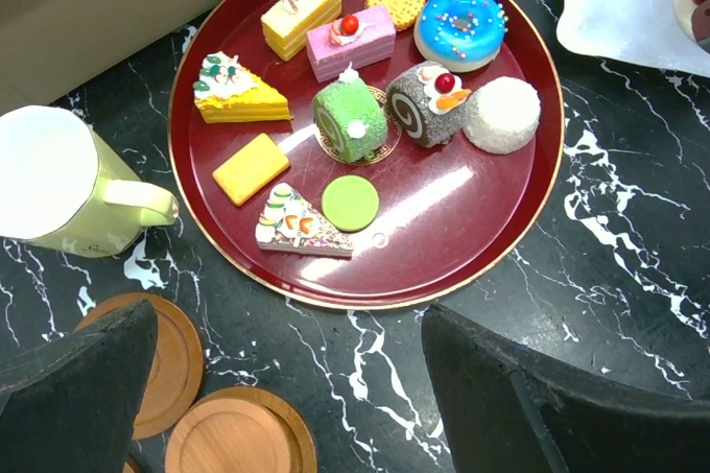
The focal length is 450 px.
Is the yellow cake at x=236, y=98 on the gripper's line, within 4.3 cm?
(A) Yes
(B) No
B

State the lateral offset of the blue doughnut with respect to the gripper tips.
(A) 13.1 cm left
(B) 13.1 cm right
B

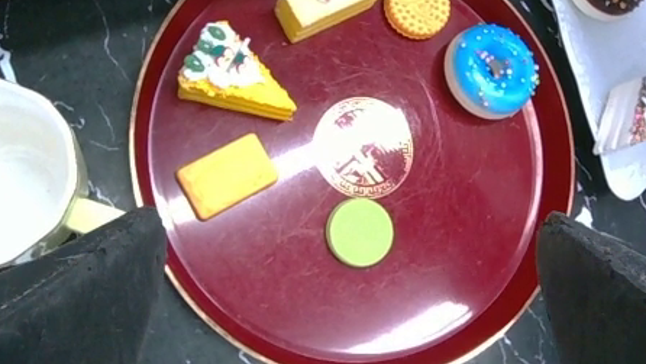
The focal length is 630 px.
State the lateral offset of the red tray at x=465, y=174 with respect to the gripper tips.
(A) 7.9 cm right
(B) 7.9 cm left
A

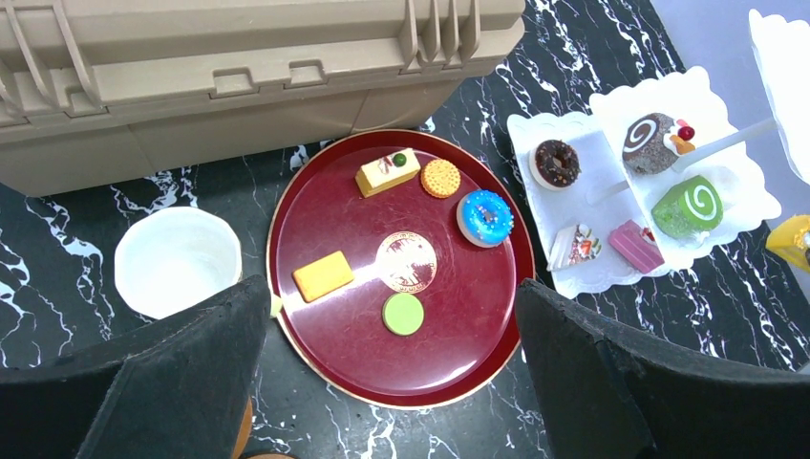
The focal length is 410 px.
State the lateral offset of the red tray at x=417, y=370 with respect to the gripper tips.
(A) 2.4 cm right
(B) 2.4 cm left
A

